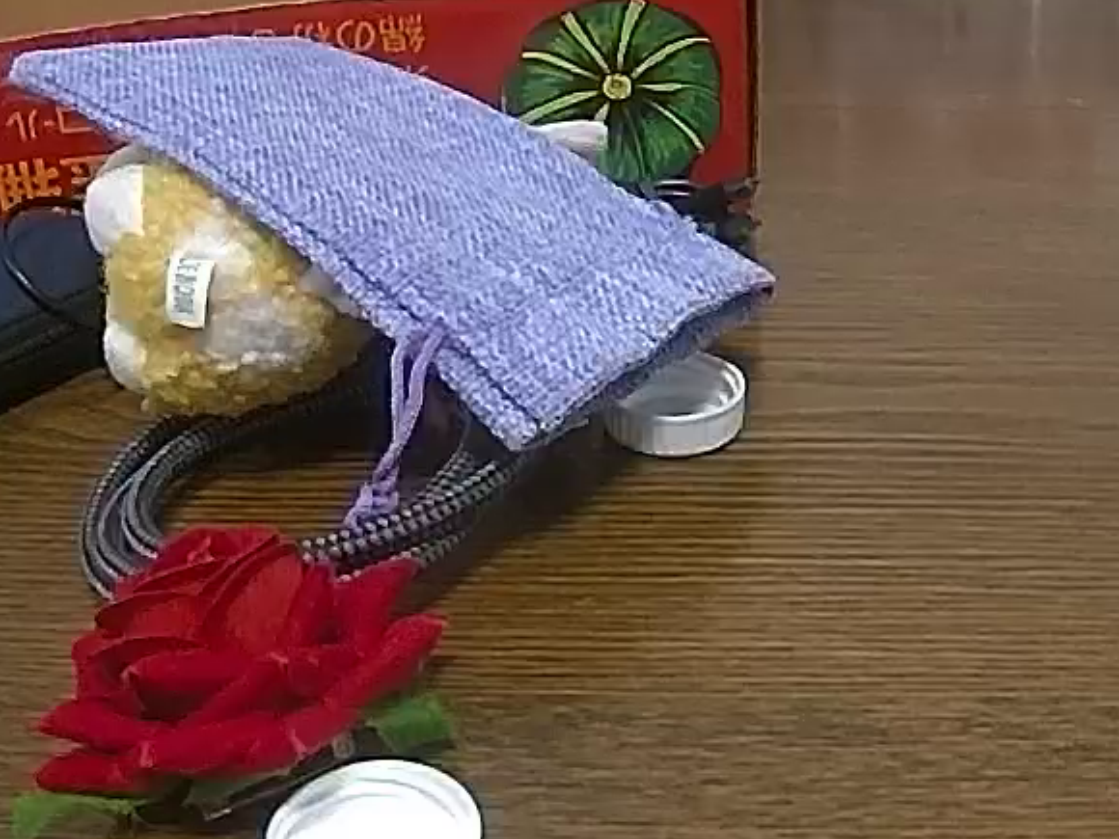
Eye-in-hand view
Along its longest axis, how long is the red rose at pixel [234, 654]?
2.1 in
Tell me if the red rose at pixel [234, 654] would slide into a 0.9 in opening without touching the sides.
no
